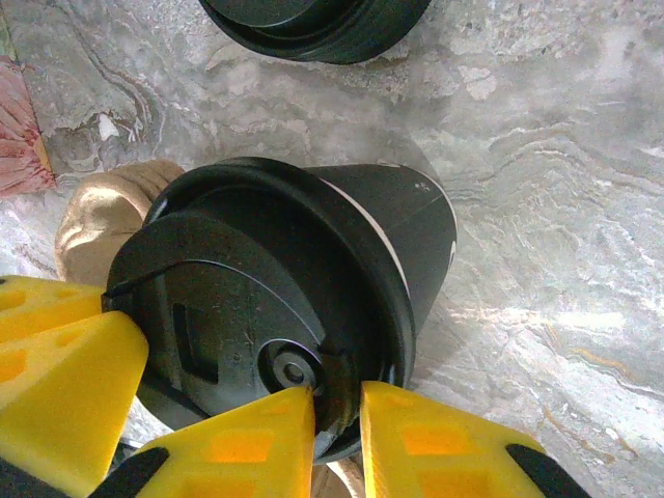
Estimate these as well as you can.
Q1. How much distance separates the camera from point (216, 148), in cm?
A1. 24.6

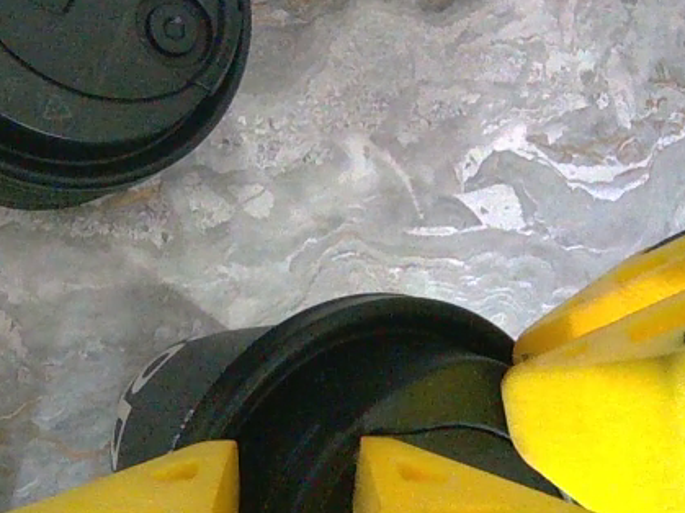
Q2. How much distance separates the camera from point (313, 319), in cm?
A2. 10.9

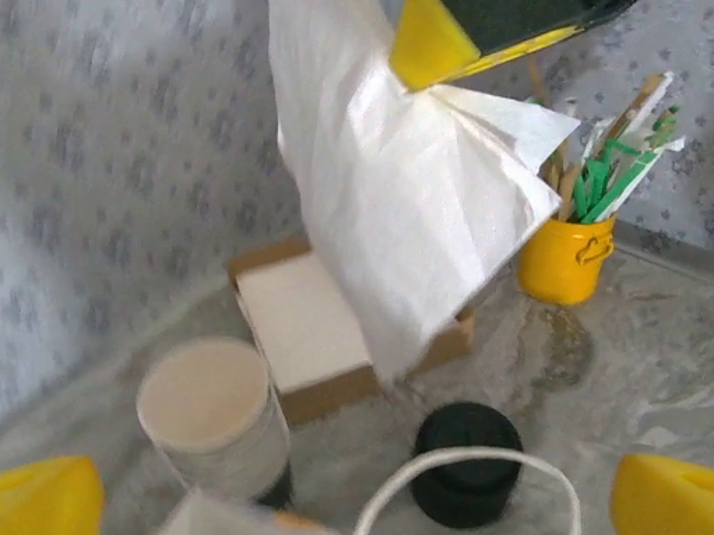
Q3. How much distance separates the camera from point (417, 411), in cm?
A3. 54.0

